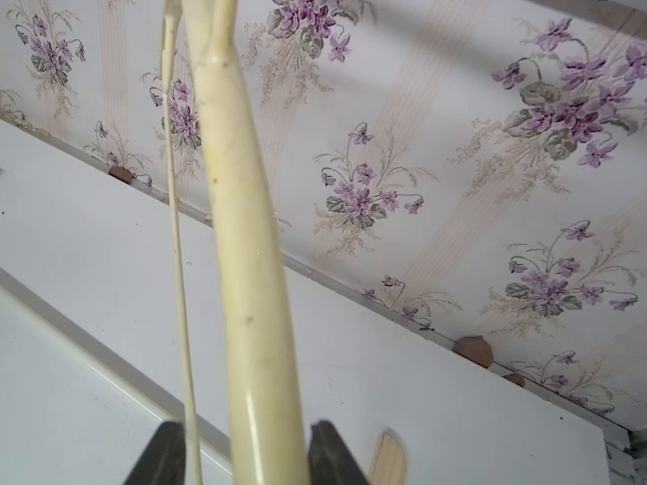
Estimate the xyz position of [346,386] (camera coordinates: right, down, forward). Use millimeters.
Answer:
(21, 150, 467)

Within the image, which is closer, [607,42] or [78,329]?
[607,42]

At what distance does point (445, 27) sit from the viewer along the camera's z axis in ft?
1.12

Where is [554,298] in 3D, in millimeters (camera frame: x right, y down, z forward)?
(242, 55, 495)

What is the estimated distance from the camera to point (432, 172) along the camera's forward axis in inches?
17.01

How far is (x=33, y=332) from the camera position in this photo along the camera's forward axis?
37.0 cm

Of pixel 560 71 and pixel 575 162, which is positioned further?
pixel 575 162

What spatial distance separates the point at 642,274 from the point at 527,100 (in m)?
0.20

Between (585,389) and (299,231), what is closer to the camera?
(299,231)

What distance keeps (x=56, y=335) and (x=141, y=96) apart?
11.25 inches

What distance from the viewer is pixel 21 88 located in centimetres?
49.7

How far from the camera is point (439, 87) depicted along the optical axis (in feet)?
1.23

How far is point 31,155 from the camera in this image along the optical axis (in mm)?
485

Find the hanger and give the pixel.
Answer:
[245,233]

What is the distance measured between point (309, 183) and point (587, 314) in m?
0.32

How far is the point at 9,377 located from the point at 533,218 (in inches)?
21.26

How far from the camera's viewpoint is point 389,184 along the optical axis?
17.86 inches

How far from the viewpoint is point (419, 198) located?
0.46m
